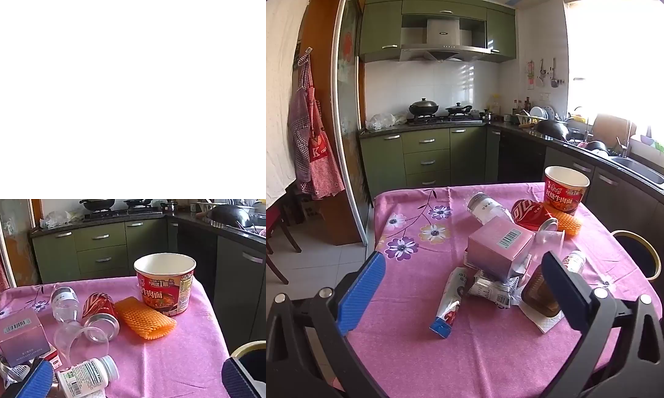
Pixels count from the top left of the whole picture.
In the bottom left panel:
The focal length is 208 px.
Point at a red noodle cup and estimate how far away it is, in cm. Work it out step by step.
Location: (165, 282)
Edges: (137, 279), (191, 287)
Apparent size = √((191 − 137)² + (287 − 279)²) = 55 px
Actual size ≈ 11.0 cm
Distance from the camera = focal length × actual size / apparent size = 208 × 11.0 / 55 = 41.6 cm
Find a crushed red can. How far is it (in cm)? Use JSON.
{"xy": [101, 311], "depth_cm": 36.8}
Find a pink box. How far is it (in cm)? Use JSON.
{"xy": [20, 338], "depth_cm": 27.6}
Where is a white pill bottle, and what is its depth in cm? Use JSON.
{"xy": [87, 378], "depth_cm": 26.0}
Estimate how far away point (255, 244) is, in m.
0.733
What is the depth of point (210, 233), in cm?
108.9
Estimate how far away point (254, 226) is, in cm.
101.0
